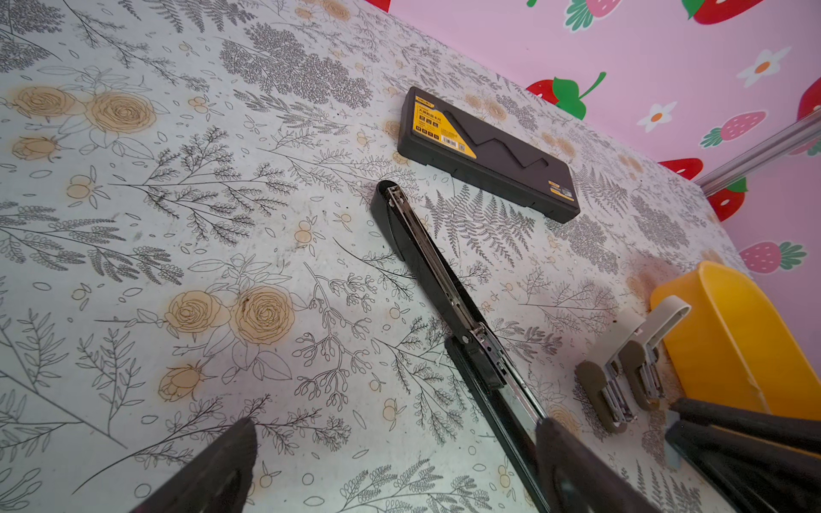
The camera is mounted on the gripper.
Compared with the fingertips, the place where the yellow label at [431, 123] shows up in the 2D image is higher.
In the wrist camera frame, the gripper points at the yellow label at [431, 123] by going up.
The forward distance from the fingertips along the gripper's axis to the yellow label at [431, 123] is 11.5 in.
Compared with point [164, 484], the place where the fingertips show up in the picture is higher.
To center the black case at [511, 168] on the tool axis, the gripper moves 5.6 in right and 1.3 in up.
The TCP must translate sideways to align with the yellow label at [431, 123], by 1.6 in right.
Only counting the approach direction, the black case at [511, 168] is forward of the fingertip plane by 11.8 in.
